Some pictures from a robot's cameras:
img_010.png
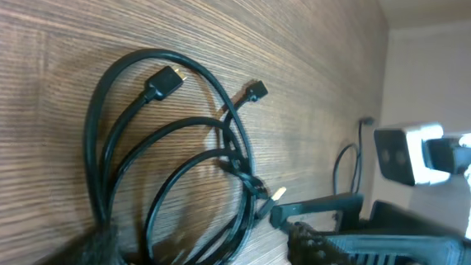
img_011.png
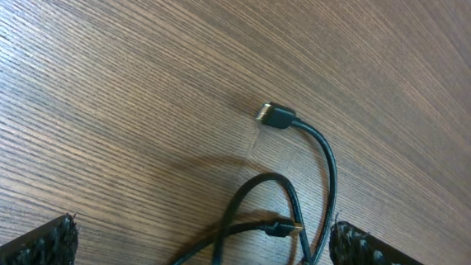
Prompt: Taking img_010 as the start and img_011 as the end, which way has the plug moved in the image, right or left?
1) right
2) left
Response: 1)

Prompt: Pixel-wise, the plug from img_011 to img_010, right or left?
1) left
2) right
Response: 1)

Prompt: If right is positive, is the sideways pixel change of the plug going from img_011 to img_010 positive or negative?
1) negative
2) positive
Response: 1)

